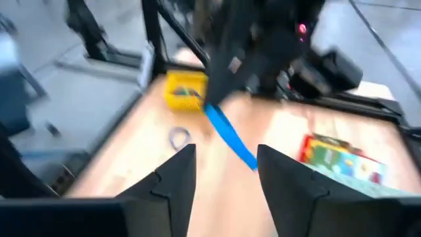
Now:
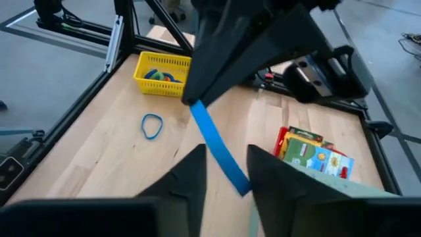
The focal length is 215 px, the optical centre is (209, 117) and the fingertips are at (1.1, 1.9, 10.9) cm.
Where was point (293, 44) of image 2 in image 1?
[282, 55]
